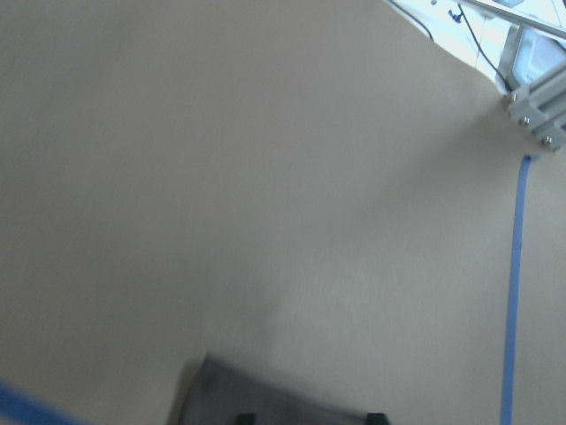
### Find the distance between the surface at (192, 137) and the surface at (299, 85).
That's roughly 99 millimeters.

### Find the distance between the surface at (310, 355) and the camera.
224 millimeters.

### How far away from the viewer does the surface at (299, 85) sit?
About 301 millimeters from the camera.

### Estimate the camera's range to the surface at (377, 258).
The camera is 271 millimeters from the surface at (377, 258).

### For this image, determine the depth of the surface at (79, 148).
Depth: 214 millimeters.

